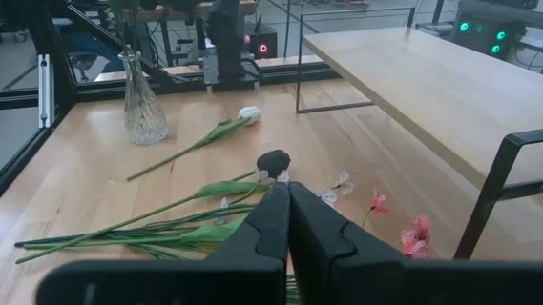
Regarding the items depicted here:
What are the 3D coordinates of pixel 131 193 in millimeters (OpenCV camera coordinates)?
(-190, 55, 412)

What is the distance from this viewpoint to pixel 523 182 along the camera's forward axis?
20.2 centimetres

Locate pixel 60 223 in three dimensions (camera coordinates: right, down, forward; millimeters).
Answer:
(-258, 87, 367)

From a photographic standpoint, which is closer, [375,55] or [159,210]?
[159,210]

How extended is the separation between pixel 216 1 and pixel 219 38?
0.073m

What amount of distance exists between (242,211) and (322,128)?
253 millimetres

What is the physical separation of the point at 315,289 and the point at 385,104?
26.5cm

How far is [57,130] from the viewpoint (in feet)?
1.826

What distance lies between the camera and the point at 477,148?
0.236 m

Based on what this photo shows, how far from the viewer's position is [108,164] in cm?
46.7

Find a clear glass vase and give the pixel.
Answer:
(144,104)

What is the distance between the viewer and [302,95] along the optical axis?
671 mm

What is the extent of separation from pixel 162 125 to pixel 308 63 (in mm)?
411

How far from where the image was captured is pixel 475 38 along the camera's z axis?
3.129 m

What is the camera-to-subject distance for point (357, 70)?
378 mm

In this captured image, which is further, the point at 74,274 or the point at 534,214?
the point at 534,214

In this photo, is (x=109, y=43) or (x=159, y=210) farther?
(x=109, y=43)

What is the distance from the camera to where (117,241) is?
0.339m
